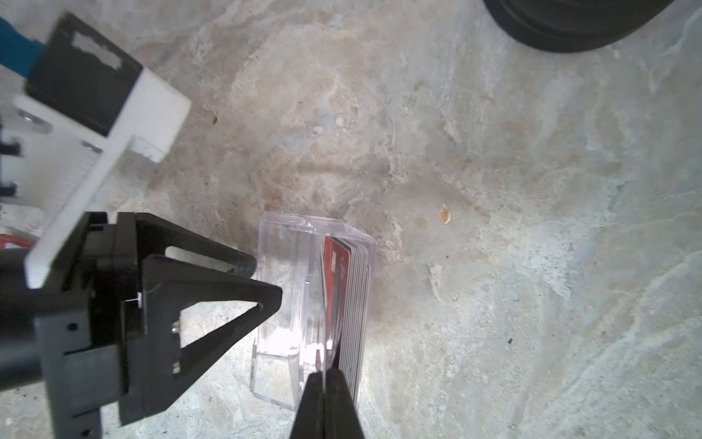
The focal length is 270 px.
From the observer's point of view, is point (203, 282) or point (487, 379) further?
point (487, 379)

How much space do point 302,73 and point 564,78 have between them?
6.51 inches

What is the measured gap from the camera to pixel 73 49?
91 mm

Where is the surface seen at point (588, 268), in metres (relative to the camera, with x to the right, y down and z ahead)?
(0.152, 0.030, 0.189)

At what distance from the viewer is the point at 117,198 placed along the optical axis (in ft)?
0.681

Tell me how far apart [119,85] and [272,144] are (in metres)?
0.104

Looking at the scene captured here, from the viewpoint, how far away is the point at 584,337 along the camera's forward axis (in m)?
0.192

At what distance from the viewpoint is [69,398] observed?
91 mm

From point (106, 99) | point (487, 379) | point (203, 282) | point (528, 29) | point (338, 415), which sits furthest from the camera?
point (487, 379)

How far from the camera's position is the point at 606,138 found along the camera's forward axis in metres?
0.184

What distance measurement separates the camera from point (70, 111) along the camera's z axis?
0.303 ft

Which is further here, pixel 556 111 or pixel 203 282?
pixel 556 111

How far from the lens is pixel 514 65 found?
185 mm

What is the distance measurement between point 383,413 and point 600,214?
0.637ft

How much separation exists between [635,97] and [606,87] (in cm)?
1.6

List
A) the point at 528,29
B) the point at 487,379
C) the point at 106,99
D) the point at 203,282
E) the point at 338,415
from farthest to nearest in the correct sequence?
the point at 487,379 > the point at 528,29 > the point at 203,282 > the point at 106,99 > the point at 338,415

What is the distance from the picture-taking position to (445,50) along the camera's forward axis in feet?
0.613

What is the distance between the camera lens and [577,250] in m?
0.189

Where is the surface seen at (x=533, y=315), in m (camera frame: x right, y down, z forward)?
(0.122, 0.062, 0.193)

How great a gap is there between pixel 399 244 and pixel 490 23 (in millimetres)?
142

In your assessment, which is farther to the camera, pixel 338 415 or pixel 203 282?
pixel 203 282

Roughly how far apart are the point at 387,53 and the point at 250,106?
0.334 ft

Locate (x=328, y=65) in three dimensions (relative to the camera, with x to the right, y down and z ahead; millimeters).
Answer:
(-17, -100, 192)
